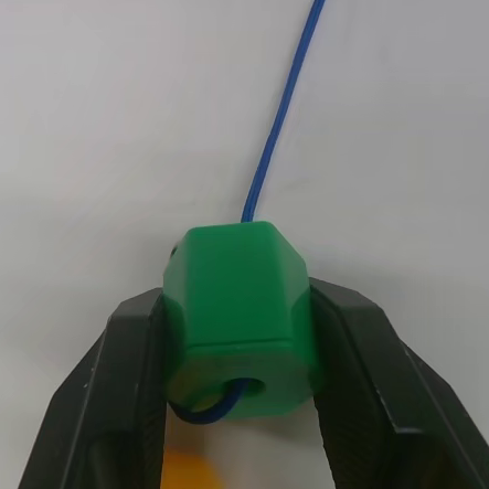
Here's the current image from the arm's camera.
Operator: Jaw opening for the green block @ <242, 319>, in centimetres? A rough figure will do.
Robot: Roughly 3 centimetres.
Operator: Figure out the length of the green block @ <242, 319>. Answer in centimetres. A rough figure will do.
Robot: I'd say 4 centimetres.
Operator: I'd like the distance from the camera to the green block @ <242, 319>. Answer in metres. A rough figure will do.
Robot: 0.08 metres or so.
